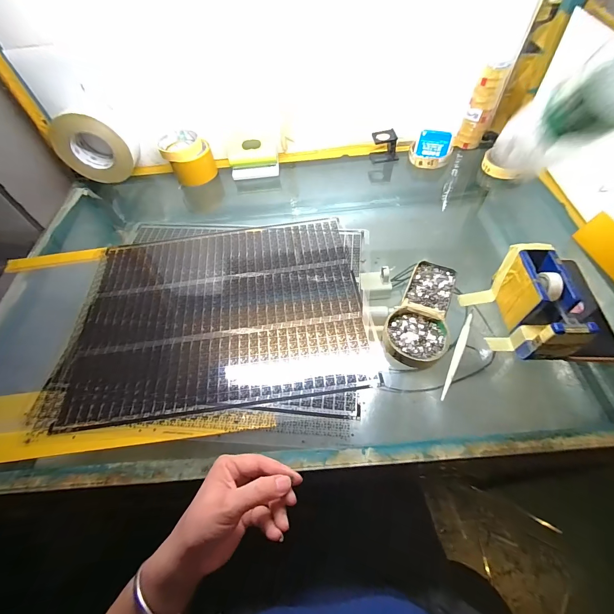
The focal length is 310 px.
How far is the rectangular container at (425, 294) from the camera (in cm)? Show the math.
Opposite edges: (440, 265), (423, 315)
Real span across the view: about 7.7 cm
Span in pixels = sqrt((440 - 423)^2 + (315 - 265)^2) = 53 px
Depth = focal length * real span / span in pixels = 310 * 7.7 / 53 = 45.0 cm
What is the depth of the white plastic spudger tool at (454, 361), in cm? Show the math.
Opposite edges: (472, 314), (440, 400)
Real span across the view: about 11.8 cm
Span in pixels = sqrt((472 - 440)^2 + (400 - 314)^2) = 92 px
Depth = focal length * real span / span in pixels = 310 * 11.8 / 92 = 39.8 cm
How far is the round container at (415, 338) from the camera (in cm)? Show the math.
Opposite edges: (383, 338), (448, 338)
Real span across the view: about 8.6 cm
Span in pixels = 448 - 383 = 65 px
Depth = focal length * real span / span in pixels = 310 * 8.6 / 65 = 41.0 cm
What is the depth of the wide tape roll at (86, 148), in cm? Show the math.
Opposite edges: (52, 119), (131, 176)
Real span across the view: about 19.9 cm
Span in pixels = sqrt((131 - 52)^2 + (176 - 119)^2) = 97 px
Depth = focal length * real span / span in pixels = 310 * 19.9 / 97 = 63.6 cm
